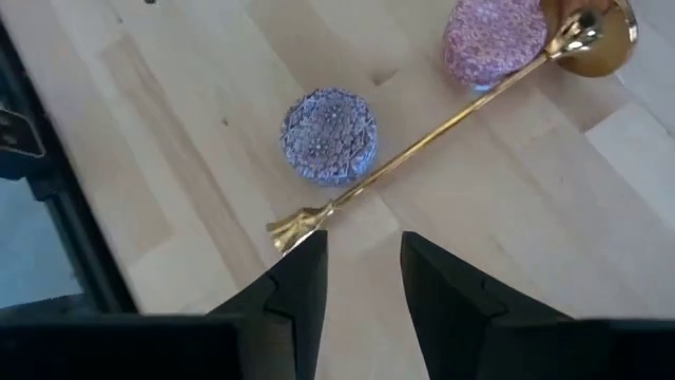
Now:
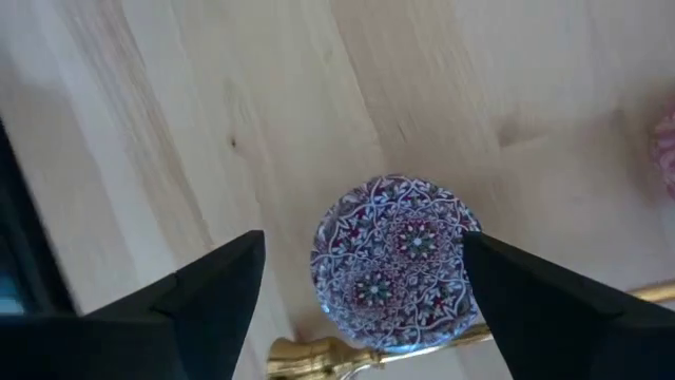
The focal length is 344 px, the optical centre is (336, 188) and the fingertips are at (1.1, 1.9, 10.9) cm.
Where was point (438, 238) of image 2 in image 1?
[343, 109]
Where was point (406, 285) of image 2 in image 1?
[334, 139]
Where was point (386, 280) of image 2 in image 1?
[323, 140]
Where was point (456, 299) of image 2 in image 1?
[360, 137]
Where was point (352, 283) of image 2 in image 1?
[305, 146]
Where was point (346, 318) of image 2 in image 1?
[306, 165]
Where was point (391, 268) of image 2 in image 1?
[325, 133]
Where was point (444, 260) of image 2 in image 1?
[349, 119]
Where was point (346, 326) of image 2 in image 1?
[307, 170]
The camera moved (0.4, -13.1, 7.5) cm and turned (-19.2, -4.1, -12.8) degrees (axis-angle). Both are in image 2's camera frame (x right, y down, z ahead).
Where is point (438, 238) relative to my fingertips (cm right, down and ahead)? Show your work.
Match in image 1: (343, 109)
Lens distortion: small
Corrected for the turn = (343, 109) rotated by (19.2, 4.1, 12.8) degrees = (405, -21)
Parallax in y = -21 - 238 = -259 px
Pixels from centre = -21 - 188 = -209 px
Depth = (focal length * move down - pixels from centre * move ahead) / parallax = (344 * (-13.1) - (-209) * 7.5) / (-259) = (-4506.4 - (-1567.5)) / (-259) = -2938.9 / (-259) = 11.3 cm
Right of the camera = (x - centre x) * depth / focal length = (438 - 336) * 11.3 / 344 = 3.4 cm
Down from the camera = (y - centre y) * depth / focal length = (238 - 188) * 11.3 / 344 = 1.6 cm
From the fingertips = (right, down, depth) - fingertips = (3.4, 1.6, 11.3) - (1.1, 1.9, 10.9) = (2.3, -0.3, 0.4) cm
Between the fingers? maybe
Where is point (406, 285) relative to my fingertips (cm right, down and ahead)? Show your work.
Match in image 1: (334, 139)
Lens distortion: small
Corrected for the turn = (334, 139) rotated by (19.2, 4.1, 12.8) degrees = (386, 15)
Parallax in y = 15 - 285 = -270 px
Pixels from centre = 15 - 188 = -173 px
Depth = (focal length * move down - pixels from centre * move ahead) / parallax = (344 * (-13.1) - (-173) * 7.5) / (-270) = (-4506.4 - (-1297.5)) / (-270) = -3208.9 / (-270) = 11.9 cm
Right of the camera = (x - centre x) * depth / focal length = (406 - 336) * 11.9 / 344 = 2.4 cm
Down from the camera = (y - centre y) * depth / focal length = (285 - 188) * 11.9 / 344 = 3.4 cm
From the fingertips = (right, down, depth) - fingertips = (2.4, 3.4, 11.9) - (1.1, 1.9, 10.9) = (1.3, 1.5, 1.0) cm
Between the fingers? maybe
